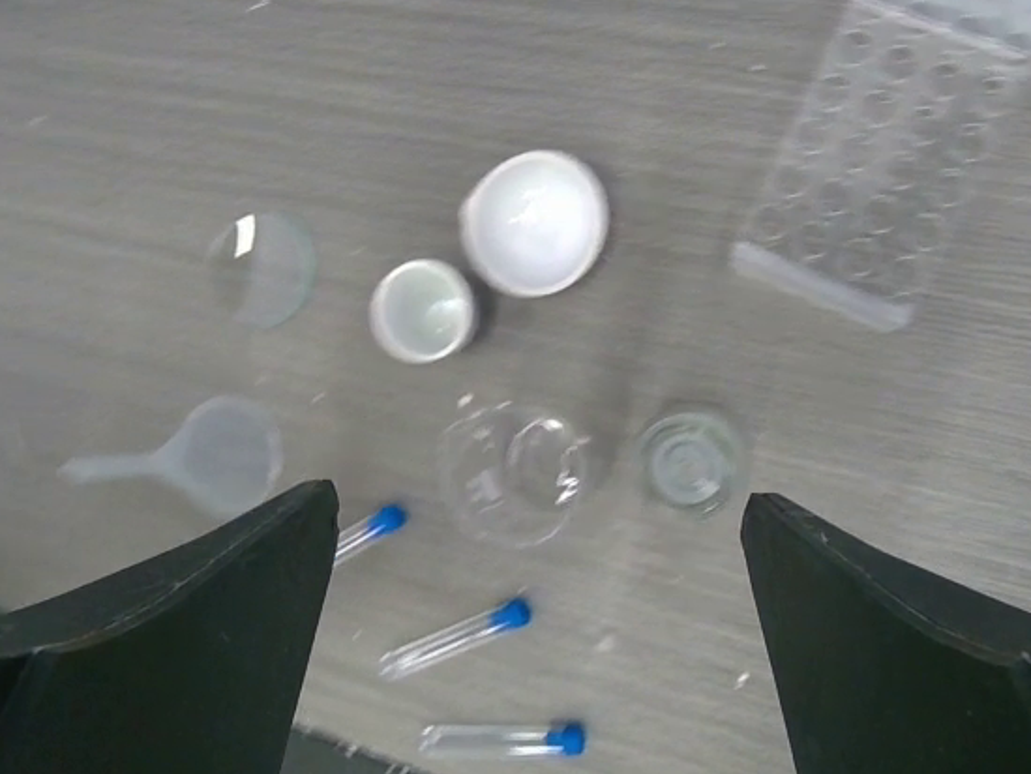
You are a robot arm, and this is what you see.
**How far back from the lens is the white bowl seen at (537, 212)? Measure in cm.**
33.8

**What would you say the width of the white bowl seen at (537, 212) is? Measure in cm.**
6.7

